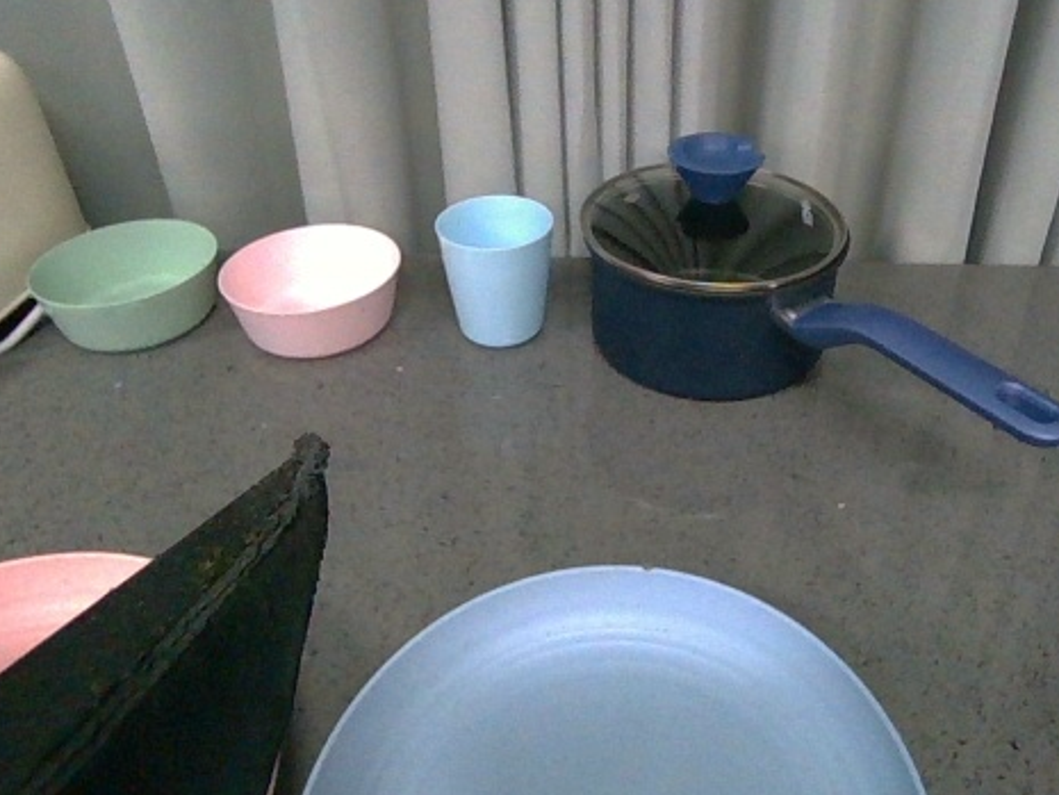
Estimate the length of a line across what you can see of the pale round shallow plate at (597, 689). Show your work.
Actual span ~ 19.7 cm
Edge pixels: (363, 690), (866, 690)
Apparent span = 866 - 363 = 503 px
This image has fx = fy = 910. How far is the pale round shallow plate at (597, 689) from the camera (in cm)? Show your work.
Distance from the camera = focal length * actual span / apparent span = 910 * 19.7 / 503 = 35.6 cm
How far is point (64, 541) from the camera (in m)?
0.46
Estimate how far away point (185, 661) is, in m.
0.07
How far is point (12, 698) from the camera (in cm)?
6.4
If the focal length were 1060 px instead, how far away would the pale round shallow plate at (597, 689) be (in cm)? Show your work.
Distance from the camera = focal length * actual span / apparent span = 1060 * 19.7 / 503 = 41.5 cm
